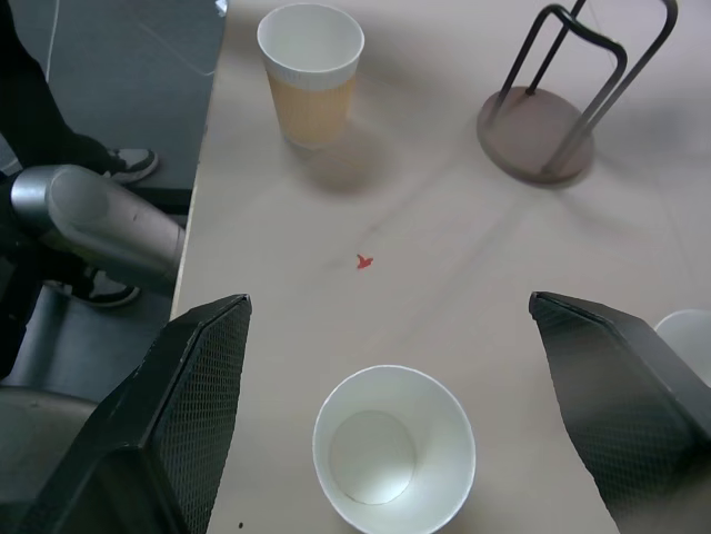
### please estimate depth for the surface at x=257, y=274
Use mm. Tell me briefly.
Roughly 307 mm.

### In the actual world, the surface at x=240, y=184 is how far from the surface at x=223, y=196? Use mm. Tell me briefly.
Around 17 mm, point to point.

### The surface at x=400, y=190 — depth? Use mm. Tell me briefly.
347 mm, roughly.

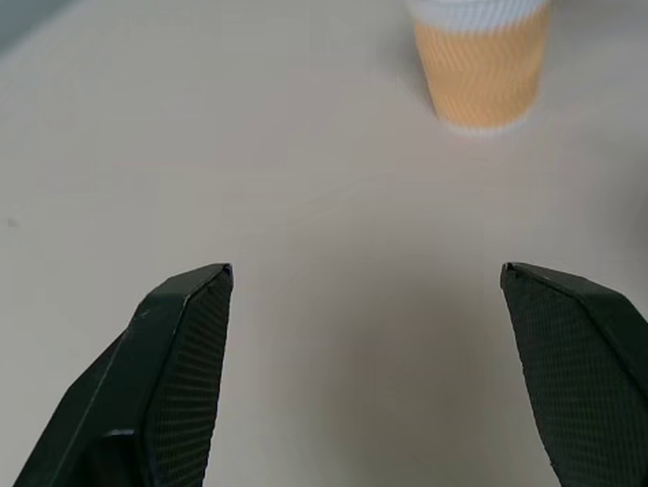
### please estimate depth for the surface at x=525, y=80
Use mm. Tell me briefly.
Roughly 274 mm.

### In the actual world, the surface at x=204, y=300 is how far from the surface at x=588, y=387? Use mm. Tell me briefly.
Around 56 mm, point to point.

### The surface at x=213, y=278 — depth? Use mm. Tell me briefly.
92 mm, roughly.

